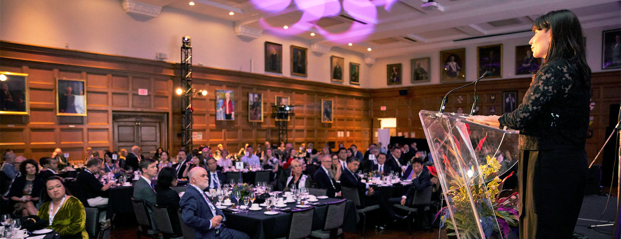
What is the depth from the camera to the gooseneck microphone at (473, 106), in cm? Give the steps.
Edge pixels: (442, 100), (492, 74)
Physical size across the view ≈ 27.2 cm
Size in pixels = √((492 − 442)² + (100 − 74)²) = 56 px
Focal length ≈ 410 px
Distance from the camera = focal length × physical size / size in pixels = 410 × 27.2 / 56 = 199.1 cm
